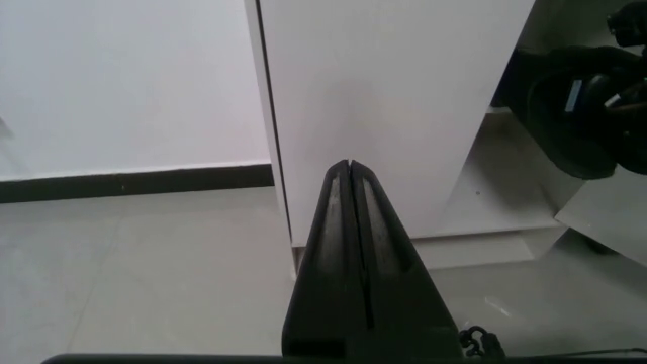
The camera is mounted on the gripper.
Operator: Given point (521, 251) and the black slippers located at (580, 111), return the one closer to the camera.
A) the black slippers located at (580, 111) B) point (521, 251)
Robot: A
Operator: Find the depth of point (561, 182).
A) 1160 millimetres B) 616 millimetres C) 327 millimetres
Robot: B
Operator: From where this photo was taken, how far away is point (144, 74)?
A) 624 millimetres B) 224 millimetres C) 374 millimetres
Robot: A
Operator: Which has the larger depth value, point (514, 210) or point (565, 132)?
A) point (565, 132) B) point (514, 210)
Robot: B
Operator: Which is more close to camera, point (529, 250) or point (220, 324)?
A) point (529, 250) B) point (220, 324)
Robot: B
